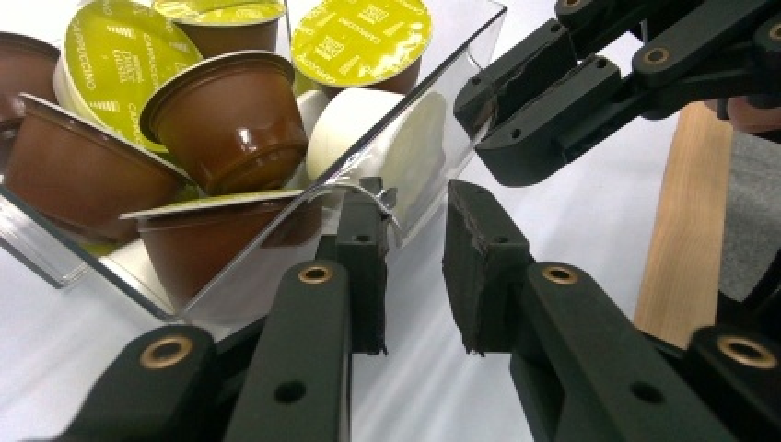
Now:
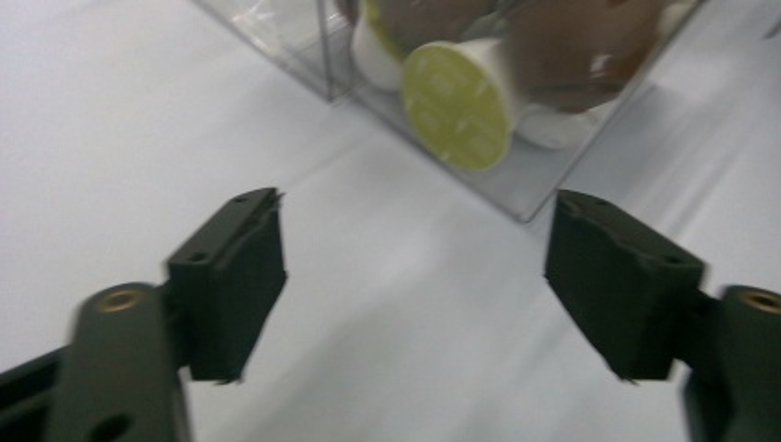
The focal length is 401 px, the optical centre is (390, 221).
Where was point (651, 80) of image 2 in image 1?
[439, 196]
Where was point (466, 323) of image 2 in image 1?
out of view
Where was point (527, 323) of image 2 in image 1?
out of view
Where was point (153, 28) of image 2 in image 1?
out of view
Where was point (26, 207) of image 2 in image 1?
out of view
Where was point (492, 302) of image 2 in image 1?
out of view
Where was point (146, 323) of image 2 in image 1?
on the gripper
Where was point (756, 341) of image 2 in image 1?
on the gripper
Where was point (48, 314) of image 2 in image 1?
out of view
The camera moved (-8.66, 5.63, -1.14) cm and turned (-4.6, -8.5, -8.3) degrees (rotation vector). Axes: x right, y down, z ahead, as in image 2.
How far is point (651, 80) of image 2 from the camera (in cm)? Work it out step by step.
Same point in image 1: (439, 196)
Lens distortion: small
With the camera's turn undone = (439, 196) rotated by (4.6, 8.5, 8.3) degrees = (507, 174)
Parallax in x = 507 − 651 = -144 px
Pixels from centre = 507 − 390 = 117 px
Depth = (focal length × move right − pixels from centre × move ahead) / parallax = (401 × (-8.66) − 117 × (-1.14)) / (-144) = (-3472.66 − (-133.38)) / (-144) = -3339.28 / (-144) = 23.2 cm
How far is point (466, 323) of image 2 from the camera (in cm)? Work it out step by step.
Same point in image 1: out of view, so can't triangulate
Depth ≈ 14.8 cm
